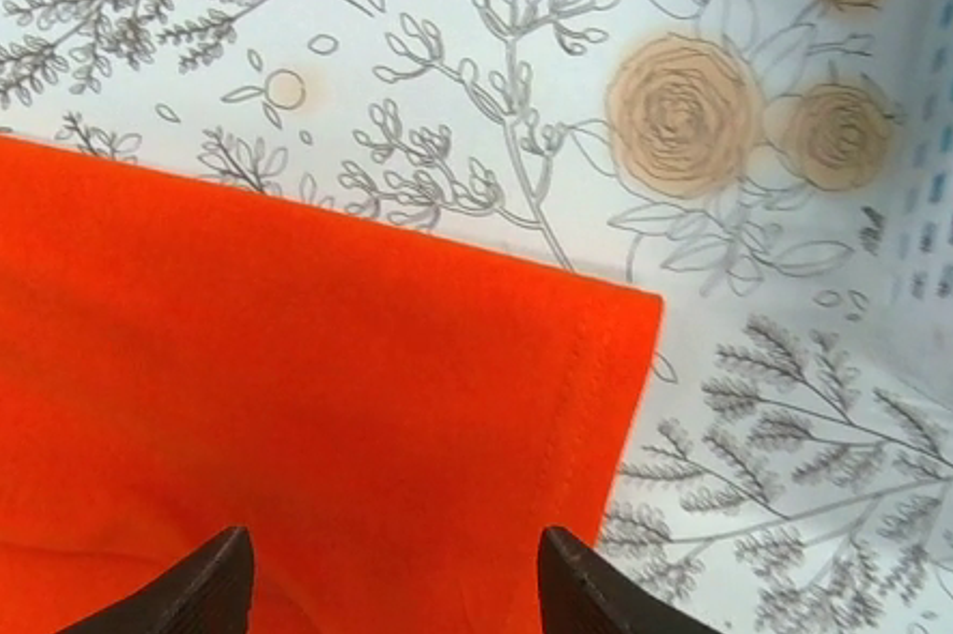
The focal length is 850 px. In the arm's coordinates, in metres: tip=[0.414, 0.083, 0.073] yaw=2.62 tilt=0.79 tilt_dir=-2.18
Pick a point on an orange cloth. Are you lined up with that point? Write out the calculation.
Orange cloth: at (16, 368)
Going straight down, the gripper lands at: (374, 493)
Gap right in the picture ≈ -0.084 m
Gap up in the picture ≈ 0.031 m
Picture right, in the arm's axes = (cos(yaw), sin(yaw)) = (cos(2.62), sin(2.62)) = (-0.867, 0.498)
Picture up, in the arm's axes = (-sin(yaw), cos(yaw)) = (-0.498, -0.867)
Move = gap right × picture right + gap up × picture up = -0.084 × (-0.867, 0.498) + 0.031 × (-0.498, -0.867) = (0.057, -0.069) m
Target = tip + move = (0.414, 0.083) + (0.057, -0.069) = (0.471, 0.014) m
Length of the move = √(0.057² + (-0.069)²) = 0.089 m
Lined up (within 0.02 m)? 0.089 ≥ 0.02, so no
